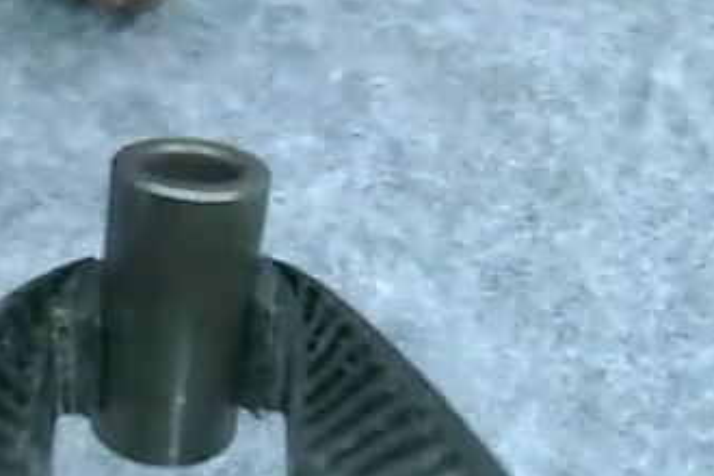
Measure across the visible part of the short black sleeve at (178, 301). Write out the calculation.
Physical size ≈ 1.7 cm
Opposite edges: (102, 294), (248, 309)
Size in the image = √((248 - 102)² + (309 - 294)²) = 147 px
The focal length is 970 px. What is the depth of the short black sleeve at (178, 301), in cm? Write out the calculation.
Distance from the camera = focal length · physical size / size in the image = 970 · 1.7 / 147 = 11.2 cm
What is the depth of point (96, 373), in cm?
11.5
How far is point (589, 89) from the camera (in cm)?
17.3
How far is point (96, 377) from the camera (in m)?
0.115
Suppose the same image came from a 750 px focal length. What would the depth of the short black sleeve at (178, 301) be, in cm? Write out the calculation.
Distance from the camera = focal length · physical size / size in the image = 750 · 1.7 / 147 = 8.7 cm
